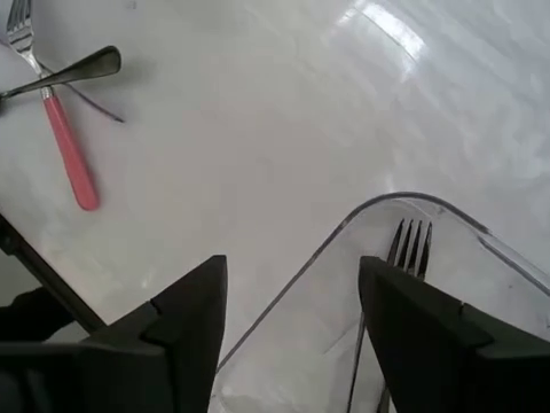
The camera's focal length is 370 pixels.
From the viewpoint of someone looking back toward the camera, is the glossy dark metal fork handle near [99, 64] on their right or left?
right

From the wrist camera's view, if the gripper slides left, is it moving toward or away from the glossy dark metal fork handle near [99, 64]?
toward

